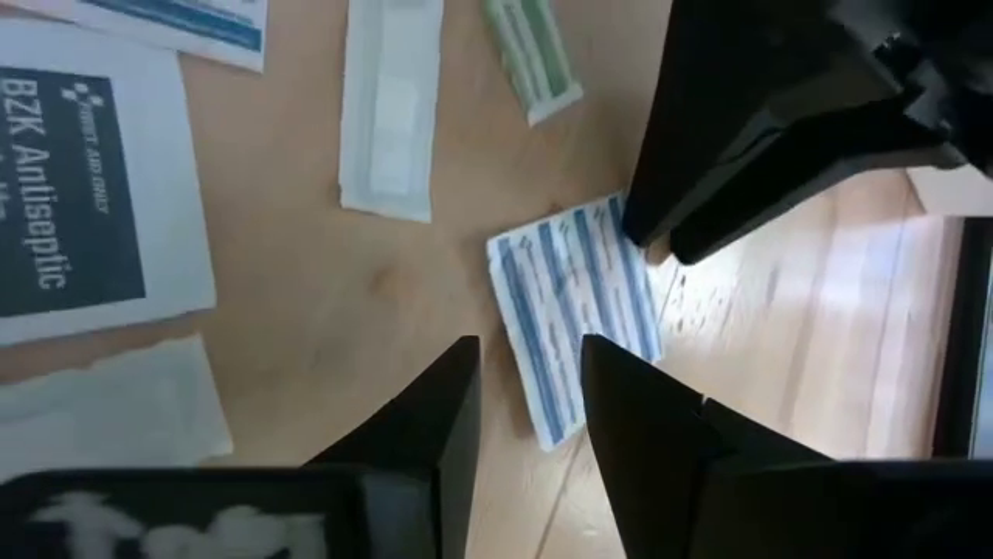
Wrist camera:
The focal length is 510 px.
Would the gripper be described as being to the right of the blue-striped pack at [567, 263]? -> No.
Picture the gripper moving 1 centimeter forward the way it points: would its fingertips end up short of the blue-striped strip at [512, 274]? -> Yes.
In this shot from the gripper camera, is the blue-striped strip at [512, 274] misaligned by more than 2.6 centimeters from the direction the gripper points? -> No.
